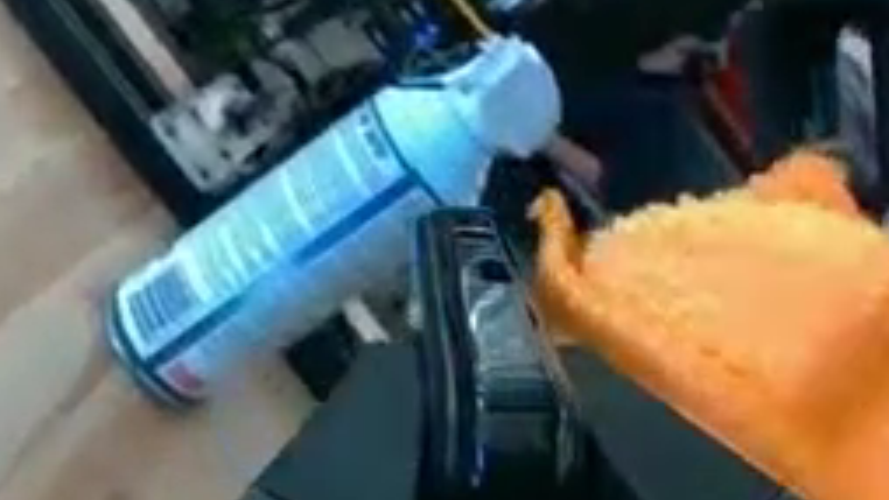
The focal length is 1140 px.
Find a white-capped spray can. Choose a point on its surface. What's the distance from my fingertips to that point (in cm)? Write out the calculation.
Where the fingertips would meet: pixel (469, 399), depth ≈ 11.0 cm
White-capped spray can: pixel (306, 239), depth ≈ 47.4 cm
Ahead = object depth − fingertip depth = 47.4 − 11.0 = 36.4 cm
Right of the fingertips ≈ -3.5 cm
Down from the fingertips ≈ -0.3 cm
Distance = √(ahead² + right² + down²) = √(36.4² + (-3.5)² + (-0.3)²) = 36.6 cm
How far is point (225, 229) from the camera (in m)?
0.494
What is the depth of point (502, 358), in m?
0.091
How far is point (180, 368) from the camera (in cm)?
49.5
